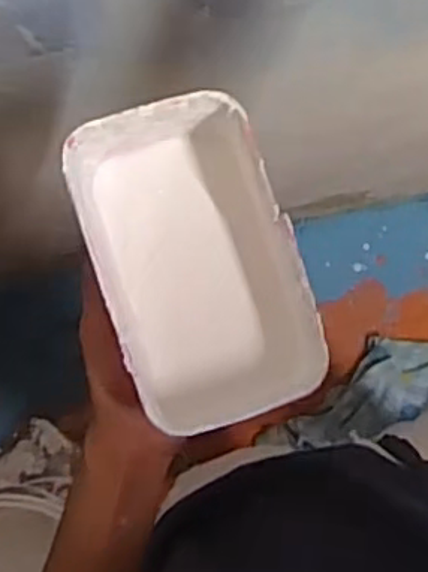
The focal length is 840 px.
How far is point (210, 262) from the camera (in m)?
0.465
